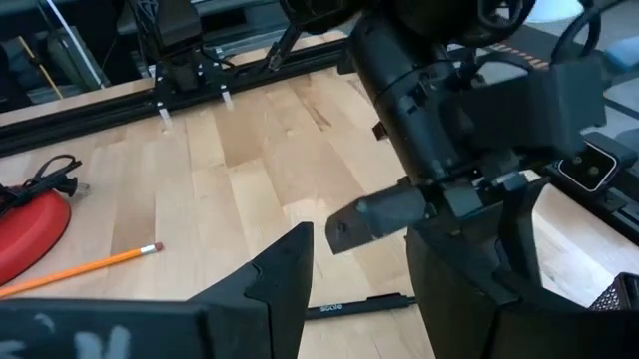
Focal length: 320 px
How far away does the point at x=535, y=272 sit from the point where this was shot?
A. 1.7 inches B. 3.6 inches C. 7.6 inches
C.

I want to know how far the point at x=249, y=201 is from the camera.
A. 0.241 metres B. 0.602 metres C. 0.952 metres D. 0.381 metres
D.

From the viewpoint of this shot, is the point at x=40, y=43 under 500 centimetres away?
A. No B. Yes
B.

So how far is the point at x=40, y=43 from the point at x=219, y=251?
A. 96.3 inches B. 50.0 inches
A.

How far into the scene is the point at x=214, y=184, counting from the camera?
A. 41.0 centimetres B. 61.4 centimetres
A.

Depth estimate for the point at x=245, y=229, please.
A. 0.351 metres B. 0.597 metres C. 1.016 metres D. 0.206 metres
A.

